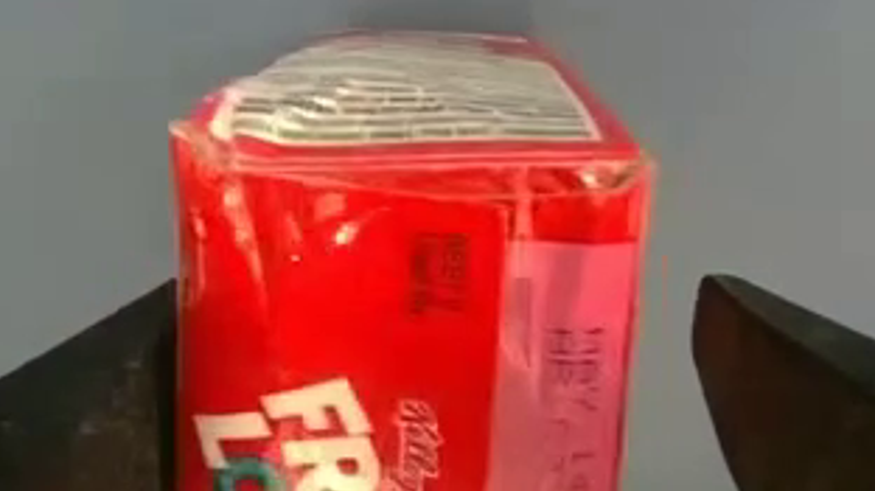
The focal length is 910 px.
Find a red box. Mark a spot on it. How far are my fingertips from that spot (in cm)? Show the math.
Where the fingertips would meet: pixel (470, 324), depth ≈ 10.9 cm
Red box: pixel (399, 371), depth ≈ 8.0 cm
Ahead = object depth − fingertip depth = 8.0 − 10.9 = -2.9 cm
Right of the fingertips ≈ -0.9 cm
Down from the fingertips ≈ -0.1 cm
Total distance = √(ahead² + right² + down²) = √((-2.9)² + (-0.9)² + (-0.1)²) = 3.0 cm
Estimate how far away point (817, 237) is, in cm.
19.7
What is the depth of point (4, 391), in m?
0.075
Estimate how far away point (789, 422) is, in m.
0.086
